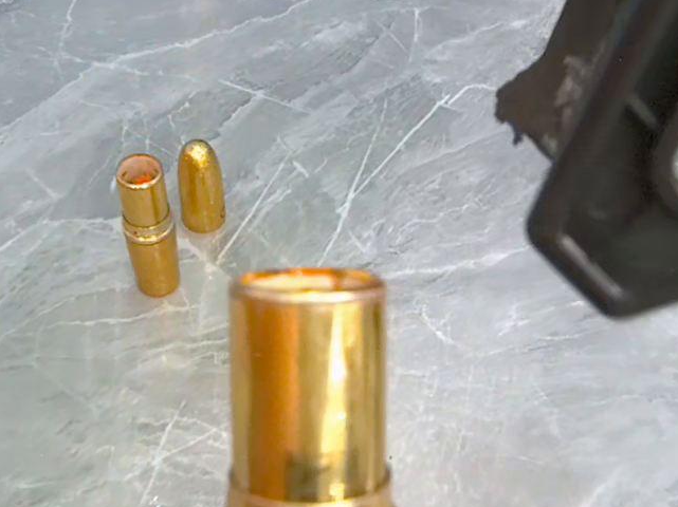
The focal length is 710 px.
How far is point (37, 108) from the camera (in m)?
0.349
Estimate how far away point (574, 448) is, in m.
0.262
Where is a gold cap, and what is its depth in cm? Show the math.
Pixel: (199, 157)
Opposite edges: (199, 139), (203, 231)
Span in pixels = sqrt((203 - 199)^2 + (231 - 139)^2) = 92 px
True span ≈ 3.8 cm
Distance from the camera = focal length * true span / span in pixels = 710 * 3.8 / 92 = 29.3 cm
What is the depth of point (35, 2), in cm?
39.8
